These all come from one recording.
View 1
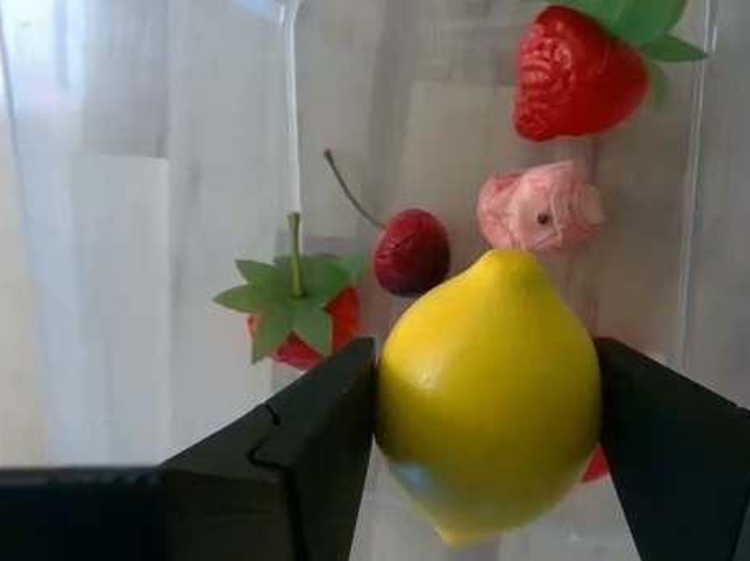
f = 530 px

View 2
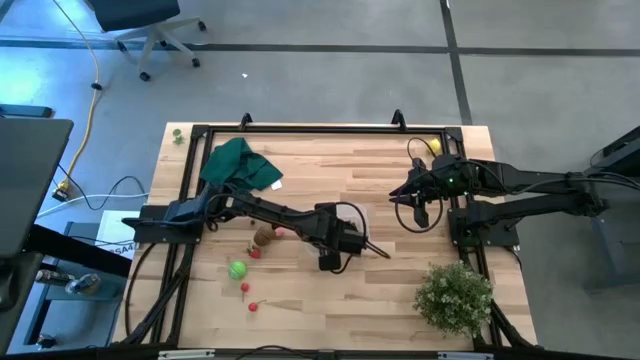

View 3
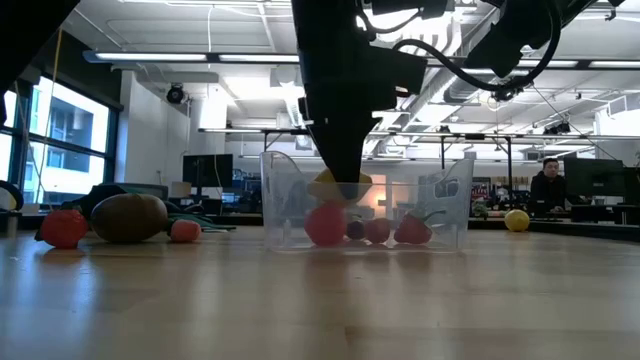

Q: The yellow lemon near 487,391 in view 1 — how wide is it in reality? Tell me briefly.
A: Maybe 0.043 m.
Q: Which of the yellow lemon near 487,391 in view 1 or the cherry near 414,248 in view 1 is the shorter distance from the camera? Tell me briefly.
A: Looks like the yellow lemon.
